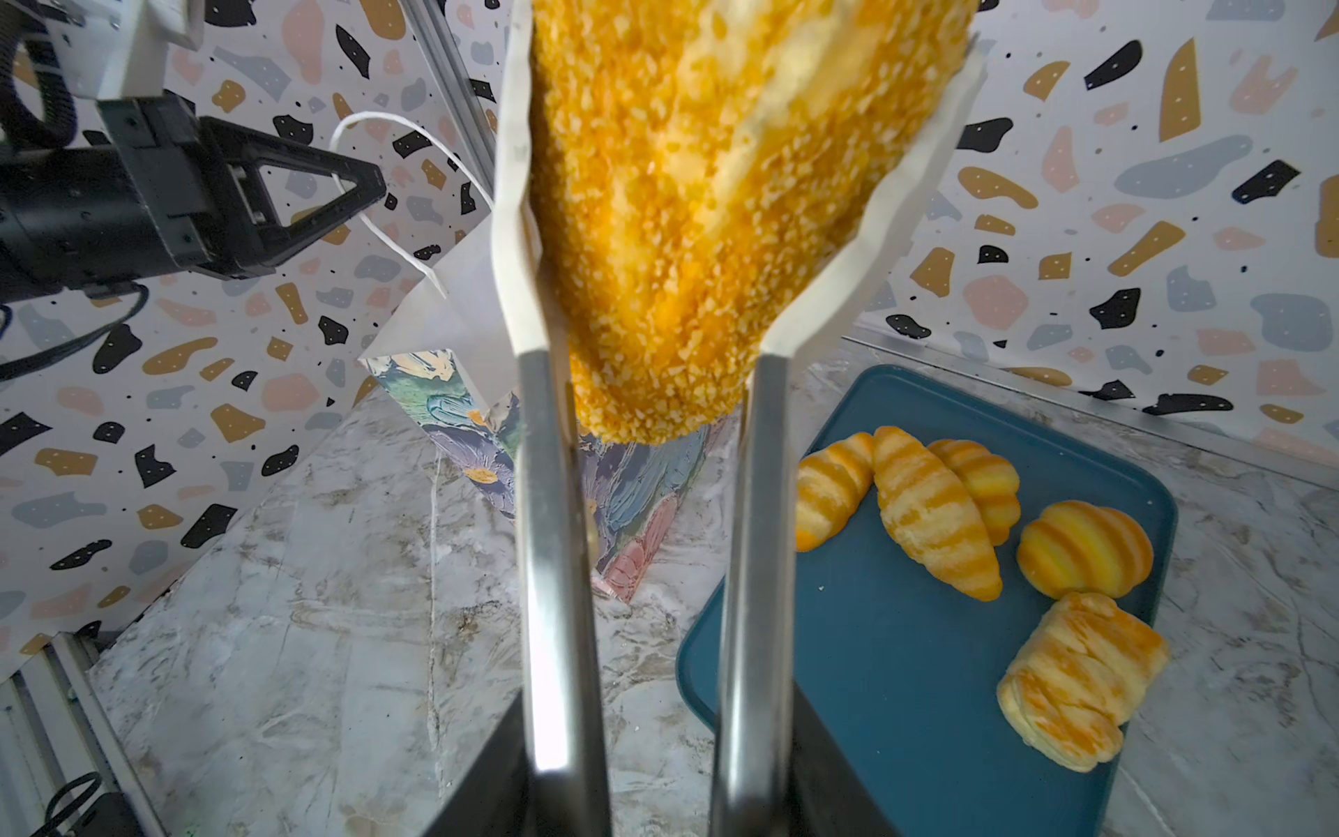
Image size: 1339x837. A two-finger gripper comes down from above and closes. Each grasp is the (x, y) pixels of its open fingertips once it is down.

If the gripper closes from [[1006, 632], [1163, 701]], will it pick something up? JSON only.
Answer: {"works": true}

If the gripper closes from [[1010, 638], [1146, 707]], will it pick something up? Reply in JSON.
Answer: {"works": true}

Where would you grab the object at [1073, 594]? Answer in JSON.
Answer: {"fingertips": [[1024, 603], [1172, 665]]}

